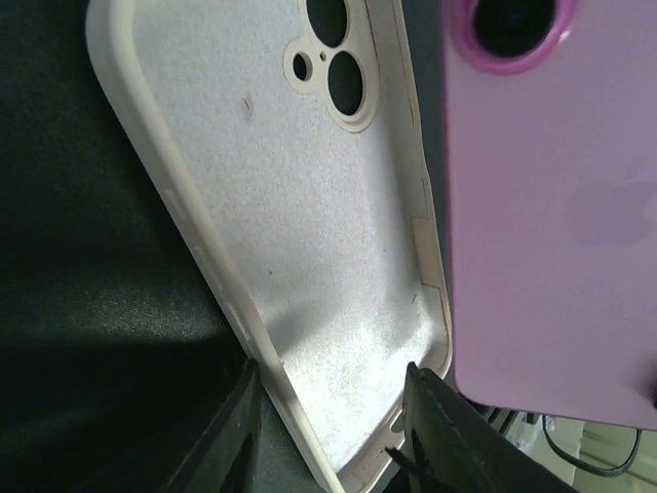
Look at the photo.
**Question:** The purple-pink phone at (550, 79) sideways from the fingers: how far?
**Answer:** 4.2 cm to the right

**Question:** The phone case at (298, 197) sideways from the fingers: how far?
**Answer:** 0.9 cm to the left

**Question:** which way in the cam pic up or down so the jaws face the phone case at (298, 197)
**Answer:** up

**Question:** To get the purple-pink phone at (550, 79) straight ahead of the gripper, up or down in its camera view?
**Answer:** up

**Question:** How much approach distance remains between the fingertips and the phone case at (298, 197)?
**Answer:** 2.3 cm

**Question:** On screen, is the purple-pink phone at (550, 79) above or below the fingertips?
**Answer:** above

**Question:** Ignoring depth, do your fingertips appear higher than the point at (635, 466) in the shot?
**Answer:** yes

